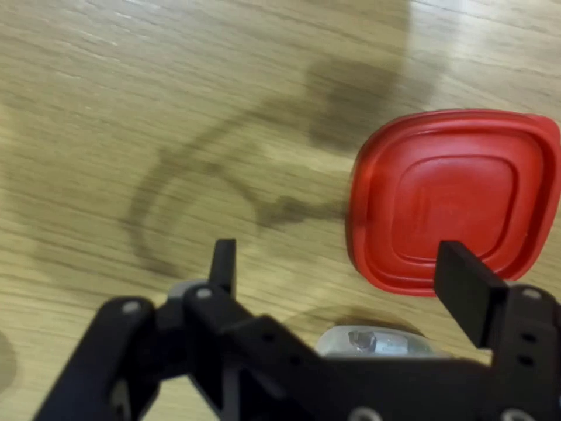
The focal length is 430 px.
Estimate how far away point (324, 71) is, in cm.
22.1
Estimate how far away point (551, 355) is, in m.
0.09
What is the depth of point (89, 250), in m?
0.27
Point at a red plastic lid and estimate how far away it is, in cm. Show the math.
Location: (457, 199)
Endpoints: (349, 203), (558, 203)
Span in the image = 558 - 349 = 209 px
Physical span ≈ 11.6 cm
Depth = focal length · physical span / span in the image = 430 · 11.6 / 209 = 23.9 cm
